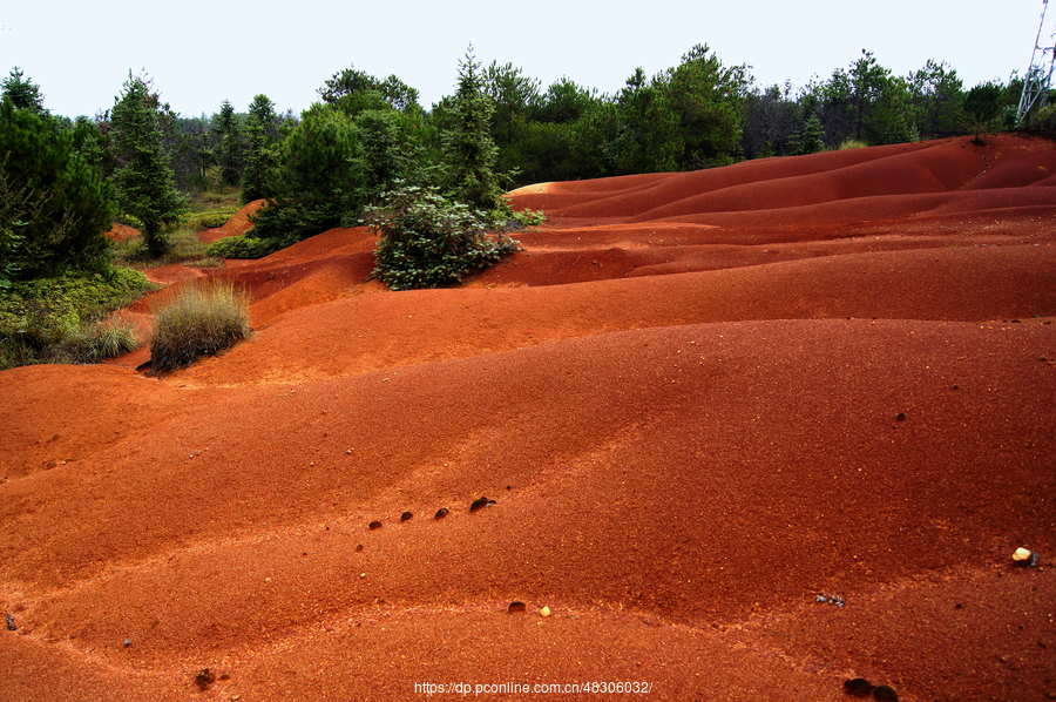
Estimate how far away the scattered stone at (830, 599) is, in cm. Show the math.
Edges: (816, 596), (845, 602)
Physical size: about 14.2 cm
Apparent size = sqrt((845 - 816)^2 + (602 - 596)^2) = 30 px
Focal length: about 600 px
Distance from the camera = focal length * physical size / apparent size = 600 * 14.2 / 30 = 284.0 cm
